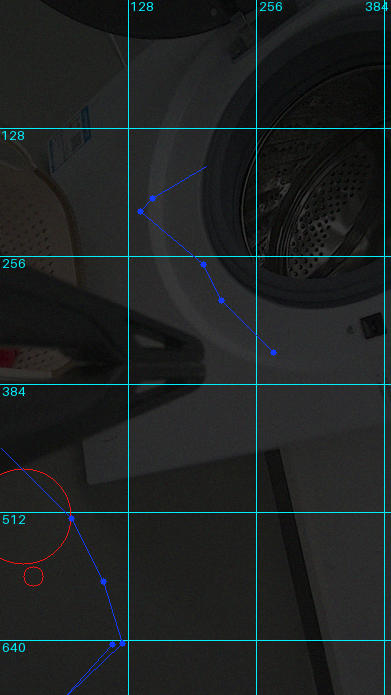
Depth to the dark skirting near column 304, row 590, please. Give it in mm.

1038 millimeters

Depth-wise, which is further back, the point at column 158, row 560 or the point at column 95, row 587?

the point at column 158, row 560

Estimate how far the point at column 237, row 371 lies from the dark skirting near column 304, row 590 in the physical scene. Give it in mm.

793 millimeters

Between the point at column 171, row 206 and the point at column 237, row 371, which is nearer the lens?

the point at column 237, row 371

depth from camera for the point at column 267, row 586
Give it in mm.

985 millimeters

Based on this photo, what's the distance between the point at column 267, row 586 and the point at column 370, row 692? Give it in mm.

324 millimeters

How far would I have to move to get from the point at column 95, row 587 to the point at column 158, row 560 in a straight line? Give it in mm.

141 millimeters

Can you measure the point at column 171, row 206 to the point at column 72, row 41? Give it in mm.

724 millimeters

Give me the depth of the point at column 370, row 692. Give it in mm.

932 millimeters

